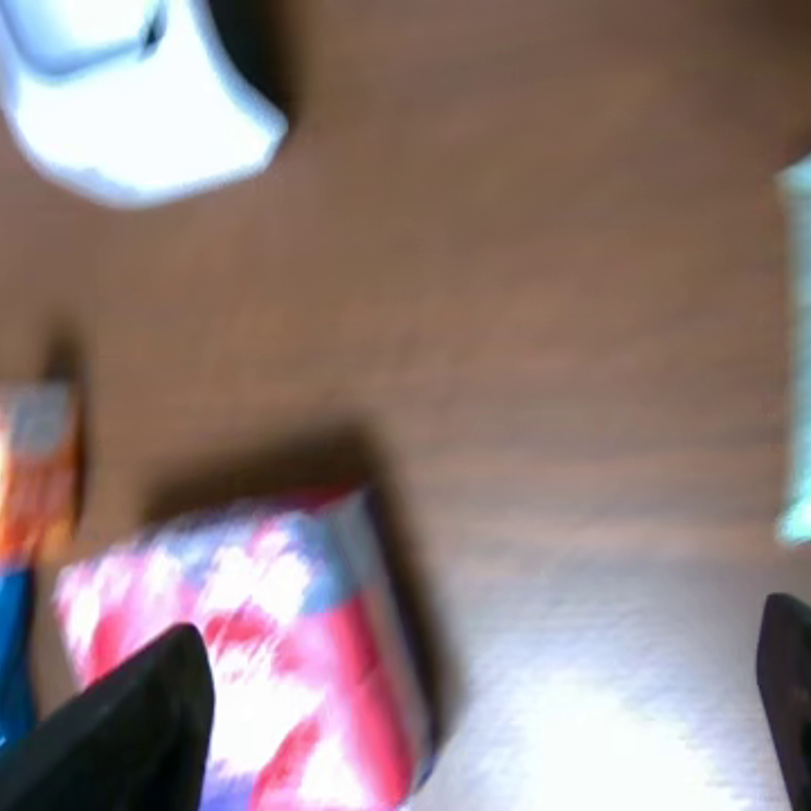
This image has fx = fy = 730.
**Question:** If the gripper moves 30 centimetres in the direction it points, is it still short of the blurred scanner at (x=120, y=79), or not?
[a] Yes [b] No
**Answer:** b

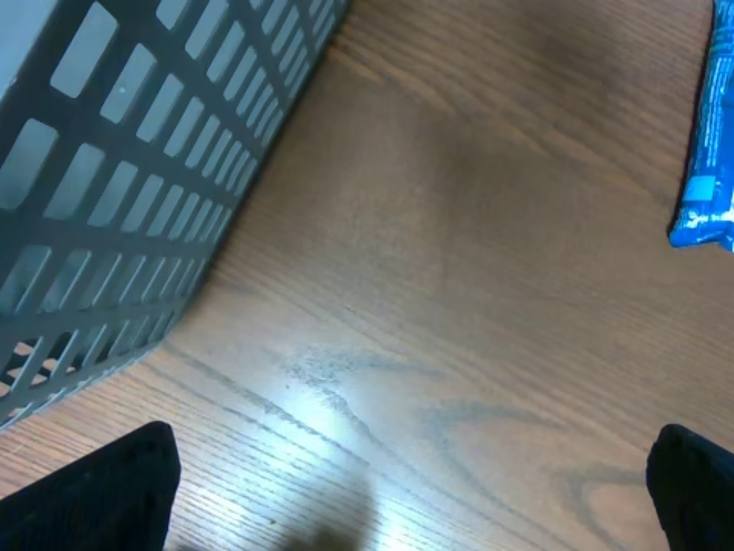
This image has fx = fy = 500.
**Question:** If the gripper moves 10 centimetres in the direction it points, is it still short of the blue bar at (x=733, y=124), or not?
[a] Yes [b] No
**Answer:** a

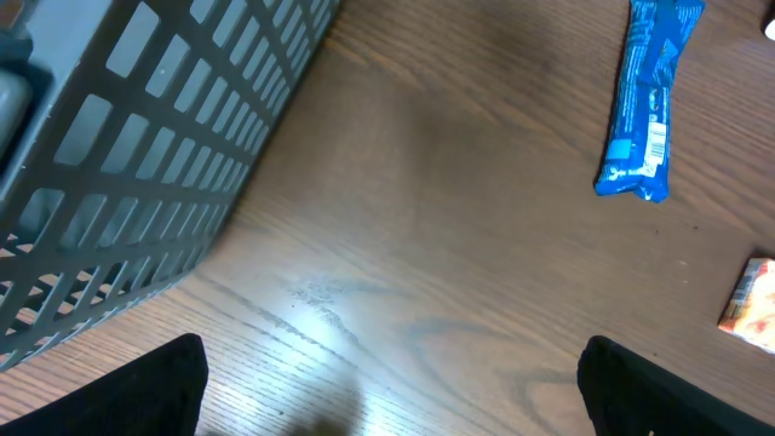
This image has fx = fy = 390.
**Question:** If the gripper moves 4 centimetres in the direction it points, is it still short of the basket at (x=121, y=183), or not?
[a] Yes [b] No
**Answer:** a

